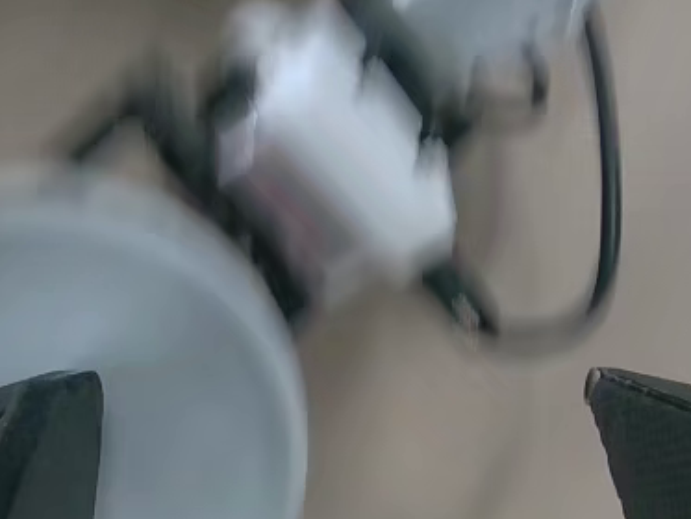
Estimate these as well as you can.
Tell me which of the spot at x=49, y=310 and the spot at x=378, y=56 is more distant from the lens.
The spot at x=378, y=56

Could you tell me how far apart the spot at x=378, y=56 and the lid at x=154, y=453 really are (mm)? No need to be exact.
99 mm

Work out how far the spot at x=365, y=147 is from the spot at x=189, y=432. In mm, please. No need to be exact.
69 mm

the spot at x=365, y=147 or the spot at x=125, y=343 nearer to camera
The spot at x=125, y=343

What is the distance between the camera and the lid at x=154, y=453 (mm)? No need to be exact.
97 mm

